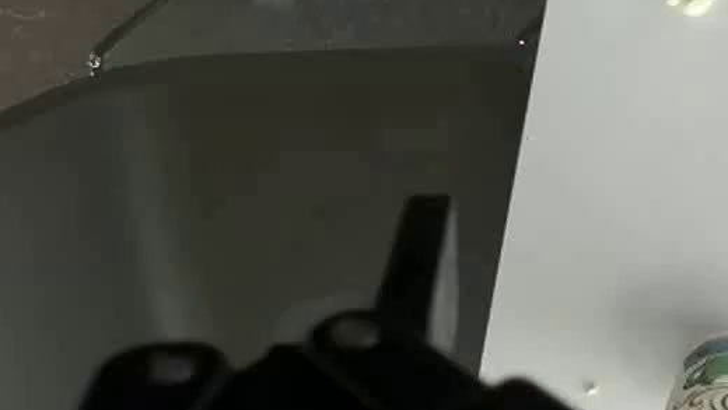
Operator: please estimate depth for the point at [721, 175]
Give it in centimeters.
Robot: Around 55.2 cm.
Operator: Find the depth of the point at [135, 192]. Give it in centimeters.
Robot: 111.5 cm, roughly.
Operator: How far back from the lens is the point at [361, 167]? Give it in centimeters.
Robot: Depth: 104.5 cm.
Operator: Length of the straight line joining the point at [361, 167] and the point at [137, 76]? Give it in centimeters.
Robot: 25.5 cm or so.
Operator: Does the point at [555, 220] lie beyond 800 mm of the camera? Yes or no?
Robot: no
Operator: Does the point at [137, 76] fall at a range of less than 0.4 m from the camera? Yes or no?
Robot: no
